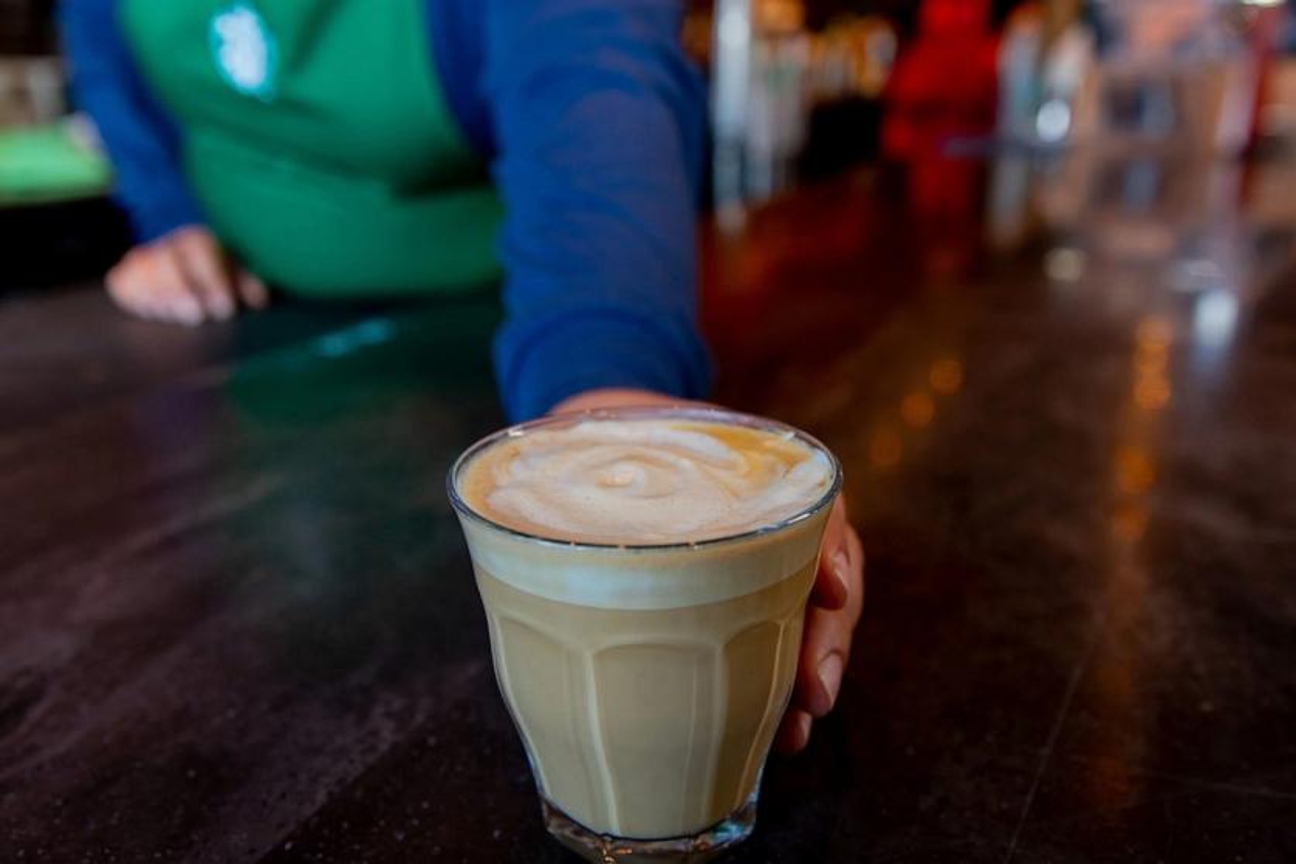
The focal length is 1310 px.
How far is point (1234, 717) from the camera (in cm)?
32.4
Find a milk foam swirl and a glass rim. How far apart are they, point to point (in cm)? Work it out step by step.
Milk foam swirl: pixel (644, 480), depth ≈ 28.2 cm
Glass rim: pixel (646, 414), depth ≈ 32.3 cm
Offset in the image plane ≈ 1.5 cm
Depth offset = 32.3 − 28.2 = 4.1 cm
Total distance = √(offset in the image plane² + depth offset²) = √(1.5² + 4.1²) = 4.4 cm
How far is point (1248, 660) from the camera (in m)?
0.349
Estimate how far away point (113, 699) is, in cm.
33.6
